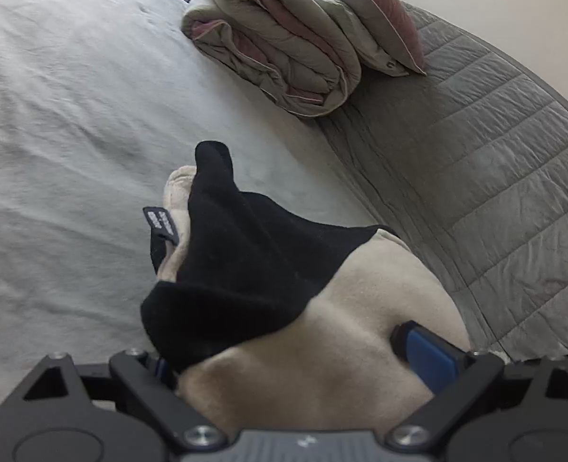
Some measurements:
lens-to-point at (x=45, y=61) distance ... 26.1 cm
camera depth of the point at (x=530, y=279) ... 62.5 cm
more distant: the point at (x=79, y=128) or the point at (x=517, y=9) ... the point at (x=517, y=9)
